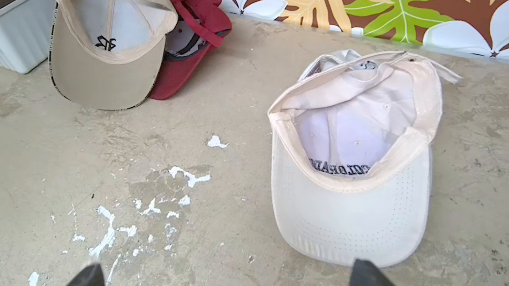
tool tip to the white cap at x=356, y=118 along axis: 34cm
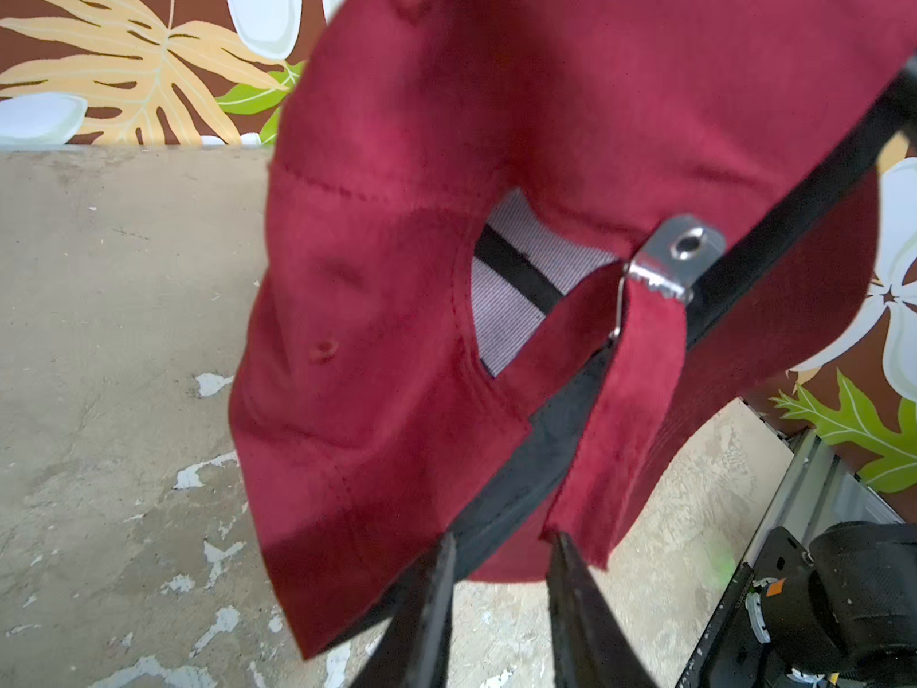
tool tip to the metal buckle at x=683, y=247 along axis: 3cm
